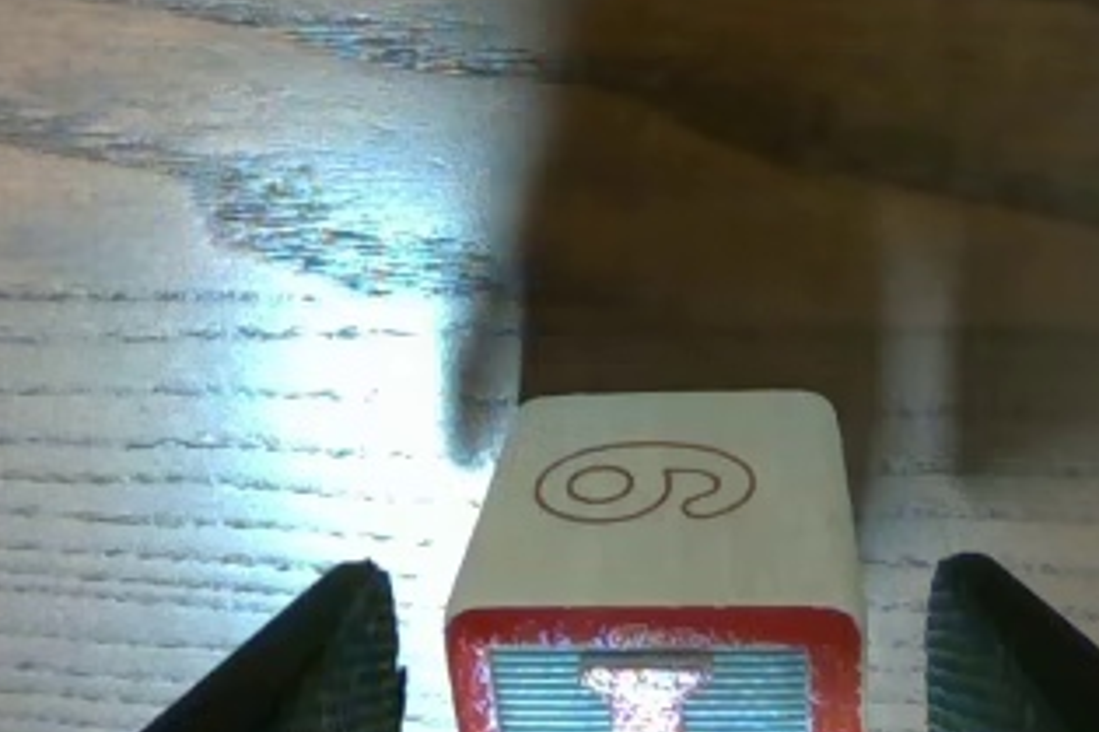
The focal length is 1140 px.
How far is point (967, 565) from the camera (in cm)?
9.2
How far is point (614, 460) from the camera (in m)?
0.094
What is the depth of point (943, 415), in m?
0.104
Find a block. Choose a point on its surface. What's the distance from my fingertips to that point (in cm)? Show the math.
Where the fingertips would meet: pixel (645, 650), depth ≈ 9.5 cm
Block: pixel (652, 607), depth ≈ 7.7 cm
Forward = object depth − fingertip depth = 7.7 − 9.5 = -1.8 cm
Right of the fingertips ≈ 0.1 cm
Down from the fingertips ≈ -1.0 cm
Total distance = √(forward² + right² + down²) = √((-1.8)² + 0.1² + (-1.0)²) = 2.1 cm
